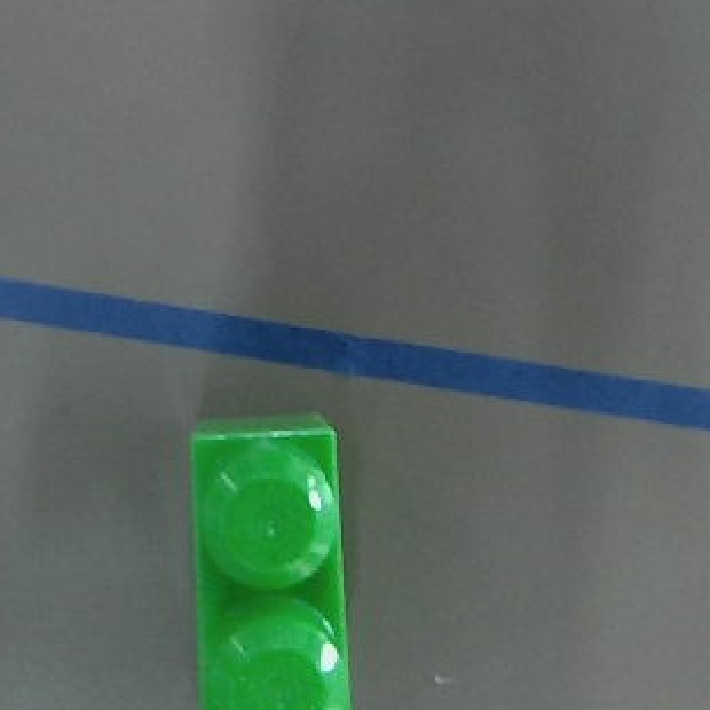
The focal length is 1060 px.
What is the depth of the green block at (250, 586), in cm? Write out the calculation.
Physical size: about 3.1 cm
Opposite edges: (197, 589), (341, 582)
Size in the image = sqrt((341 - 197)^2 + (589 - 582)^2) = 144 px
Depth = focal length * physical size / size in the image = 1060 * 3.1 / 144 = 22.8 cm
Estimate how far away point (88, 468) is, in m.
0.264
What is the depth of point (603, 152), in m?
0.275
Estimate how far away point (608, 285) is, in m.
0.271
